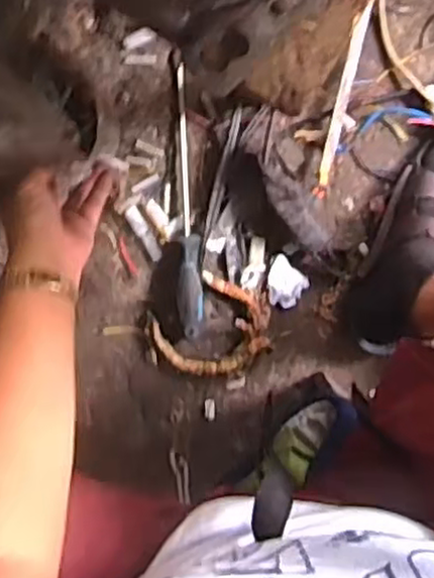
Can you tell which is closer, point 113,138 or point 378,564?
point 378,564

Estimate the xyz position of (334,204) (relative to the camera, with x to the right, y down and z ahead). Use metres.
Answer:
(0.131, -0.095, 0.806)

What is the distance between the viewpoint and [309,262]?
0.808 meters

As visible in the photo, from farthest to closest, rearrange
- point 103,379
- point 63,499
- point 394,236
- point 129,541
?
1. point 103,379
2. point 394,236
3. point 129,541
4. point 63,499

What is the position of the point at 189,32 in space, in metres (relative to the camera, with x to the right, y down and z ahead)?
(-0.017, -0.157, 0.442)

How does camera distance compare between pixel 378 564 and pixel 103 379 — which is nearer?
pixel 378 564

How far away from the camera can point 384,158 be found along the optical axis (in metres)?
0.798

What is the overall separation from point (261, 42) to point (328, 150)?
0.349 m

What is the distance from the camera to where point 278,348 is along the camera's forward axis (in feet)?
2.742

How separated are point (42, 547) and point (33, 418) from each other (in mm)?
79

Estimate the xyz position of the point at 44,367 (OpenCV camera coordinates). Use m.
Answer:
(-0.113, 0.051, 0.487)

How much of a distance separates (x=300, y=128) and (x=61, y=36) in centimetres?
27.6

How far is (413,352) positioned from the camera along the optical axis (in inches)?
23.06

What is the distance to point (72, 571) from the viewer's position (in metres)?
0.497

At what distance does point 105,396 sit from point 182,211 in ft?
0.746

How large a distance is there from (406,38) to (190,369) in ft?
1.411

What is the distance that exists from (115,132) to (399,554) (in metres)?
0.576

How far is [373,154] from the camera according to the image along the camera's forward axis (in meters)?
0.797

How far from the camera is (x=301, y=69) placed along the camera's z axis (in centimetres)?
46.4

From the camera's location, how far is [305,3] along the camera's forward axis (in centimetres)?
44.7

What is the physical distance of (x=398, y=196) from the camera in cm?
79.1

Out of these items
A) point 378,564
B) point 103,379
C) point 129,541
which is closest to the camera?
point 378,564

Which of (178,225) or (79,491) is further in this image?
(178,225)
